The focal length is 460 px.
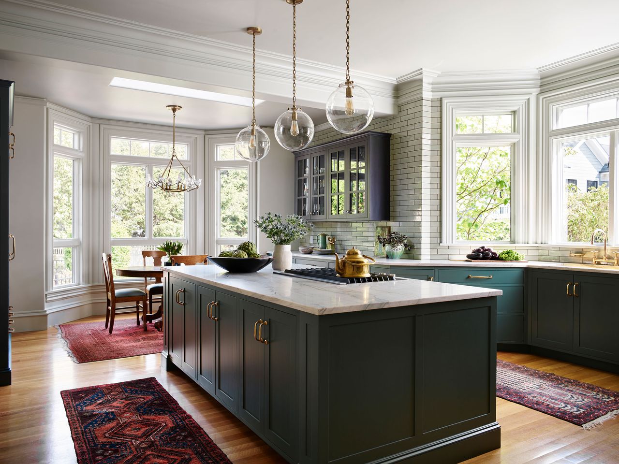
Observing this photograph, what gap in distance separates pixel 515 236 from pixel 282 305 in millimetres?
3963

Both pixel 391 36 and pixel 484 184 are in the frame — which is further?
pixel 484 184

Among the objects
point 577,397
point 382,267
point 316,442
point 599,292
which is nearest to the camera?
point 316,442

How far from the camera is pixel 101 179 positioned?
7.06 meters

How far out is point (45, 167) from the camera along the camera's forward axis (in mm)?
5992

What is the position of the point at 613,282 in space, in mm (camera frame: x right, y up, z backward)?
(2642, -435, -3994)

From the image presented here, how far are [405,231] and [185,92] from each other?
128 inches

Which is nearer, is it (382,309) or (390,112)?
(382,309)

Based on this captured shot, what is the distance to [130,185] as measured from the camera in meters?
7.34

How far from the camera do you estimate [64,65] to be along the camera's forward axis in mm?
3979

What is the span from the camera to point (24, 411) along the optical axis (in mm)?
3166

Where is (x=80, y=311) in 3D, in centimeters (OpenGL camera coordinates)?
(-335, -117, -673)

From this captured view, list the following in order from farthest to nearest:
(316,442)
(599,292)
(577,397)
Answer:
(599,292) → (577,397) → (316,442)

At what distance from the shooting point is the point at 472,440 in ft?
8.40

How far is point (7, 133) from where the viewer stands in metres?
3.66

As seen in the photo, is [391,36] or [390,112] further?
[390,112]

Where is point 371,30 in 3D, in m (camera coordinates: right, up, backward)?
(0.56, 1.84, -4.20)

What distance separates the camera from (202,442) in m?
2.70

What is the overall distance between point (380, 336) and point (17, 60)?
3783 millimetres

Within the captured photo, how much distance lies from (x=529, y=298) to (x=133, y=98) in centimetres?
522

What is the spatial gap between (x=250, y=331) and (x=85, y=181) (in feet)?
17.6

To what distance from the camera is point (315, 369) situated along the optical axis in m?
2.07

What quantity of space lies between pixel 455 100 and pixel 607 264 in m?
2.41
